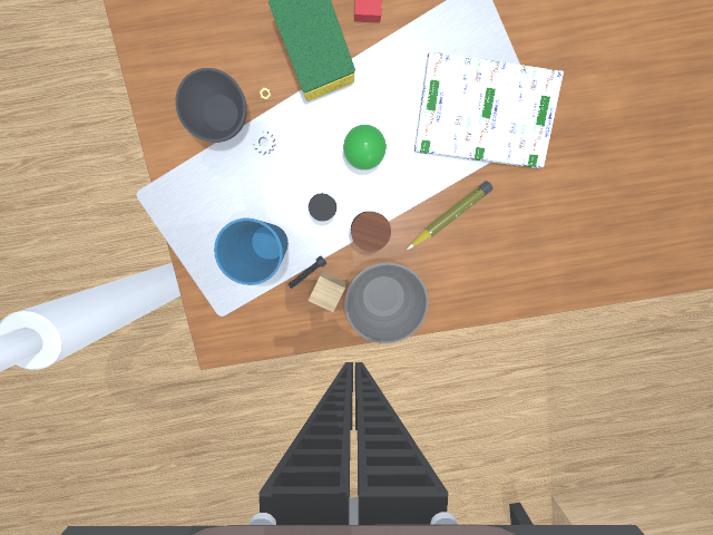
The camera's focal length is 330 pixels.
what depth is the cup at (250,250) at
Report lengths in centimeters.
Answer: 46.6 cm
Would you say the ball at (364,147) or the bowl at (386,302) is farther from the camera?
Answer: the bowl
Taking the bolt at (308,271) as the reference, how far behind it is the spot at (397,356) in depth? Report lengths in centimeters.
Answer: 75.9 cm
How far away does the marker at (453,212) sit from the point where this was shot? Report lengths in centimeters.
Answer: 46.7 cm
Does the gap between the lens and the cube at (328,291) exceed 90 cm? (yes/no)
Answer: no
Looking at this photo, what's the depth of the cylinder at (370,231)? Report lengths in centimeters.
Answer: 43.1 cm
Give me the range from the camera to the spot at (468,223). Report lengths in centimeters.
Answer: 48.7 cm
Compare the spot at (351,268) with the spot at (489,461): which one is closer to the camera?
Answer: the spot at (351,268)
